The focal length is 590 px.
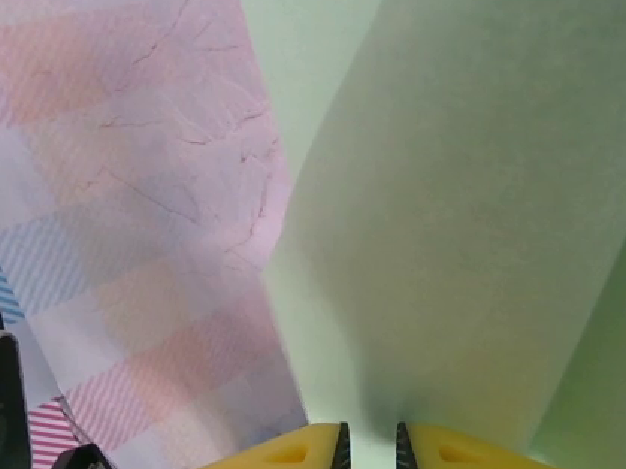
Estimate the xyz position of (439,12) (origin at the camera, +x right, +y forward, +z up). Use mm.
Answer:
(17, 78, 30)

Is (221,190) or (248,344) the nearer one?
(221,190)

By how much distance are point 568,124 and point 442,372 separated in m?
0.055

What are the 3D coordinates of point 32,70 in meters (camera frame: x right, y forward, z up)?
(-0.100, 0.218, 0.059)

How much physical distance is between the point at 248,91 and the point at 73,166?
0.446ft

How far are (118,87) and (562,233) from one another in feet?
0.412

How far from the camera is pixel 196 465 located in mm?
269

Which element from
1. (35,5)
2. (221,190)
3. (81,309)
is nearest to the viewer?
(221,190)

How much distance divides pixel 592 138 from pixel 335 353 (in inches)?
3.09

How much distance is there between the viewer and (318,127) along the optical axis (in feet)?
0.345

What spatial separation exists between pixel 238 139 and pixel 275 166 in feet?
0.040

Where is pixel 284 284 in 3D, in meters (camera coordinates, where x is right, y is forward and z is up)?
(-0.006, 0.135, -0.011)

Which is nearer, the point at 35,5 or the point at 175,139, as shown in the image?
the point at 175,139

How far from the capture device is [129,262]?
0.221 metres

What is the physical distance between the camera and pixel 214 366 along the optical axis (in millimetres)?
194

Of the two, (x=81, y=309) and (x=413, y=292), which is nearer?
(x=413, y=292)

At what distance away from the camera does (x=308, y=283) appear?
129mm

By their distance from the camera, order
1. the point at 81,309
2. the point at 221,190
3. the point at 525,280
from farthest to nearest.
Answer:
the point at 81,309 > the point at 221,190 > the point at 525,280

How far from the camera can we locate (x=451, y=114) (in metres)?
0.084

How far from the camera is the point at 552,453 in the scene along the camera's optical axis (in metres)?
0.089

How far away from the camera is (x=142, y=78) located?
14.7cm

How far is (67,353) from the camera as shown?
1.400 feet

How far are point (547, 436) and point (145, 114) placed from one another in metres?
0.121
